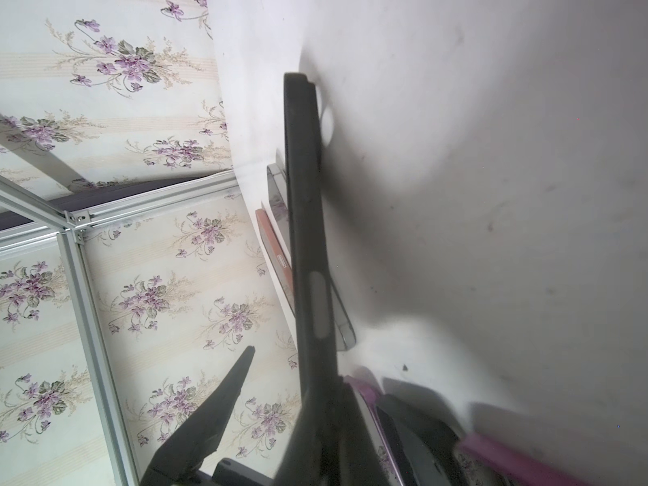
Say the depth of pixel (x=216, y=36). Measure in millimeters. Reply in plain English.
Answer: Looks like 329 mm.
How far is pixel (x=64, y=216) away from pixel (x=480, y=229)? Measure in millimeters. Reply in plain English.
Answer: That's roughly 781 mm.
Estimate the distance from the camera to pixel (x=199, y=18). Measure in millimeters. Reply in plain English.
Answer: 355 mm or so.
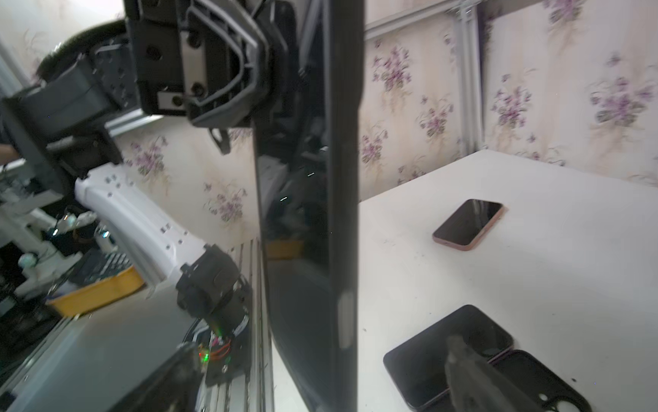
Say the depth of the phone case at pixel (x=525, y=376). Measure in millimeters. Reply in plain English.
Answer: Looks like 277 mm.
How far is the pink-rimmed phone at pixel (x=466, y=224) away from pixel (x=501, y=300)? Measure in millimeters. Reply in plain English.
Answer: That's roughly 177 mm.
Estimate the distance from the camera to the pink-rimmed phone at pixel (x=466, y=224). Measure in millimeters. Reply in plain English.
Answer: 513 mm or so.
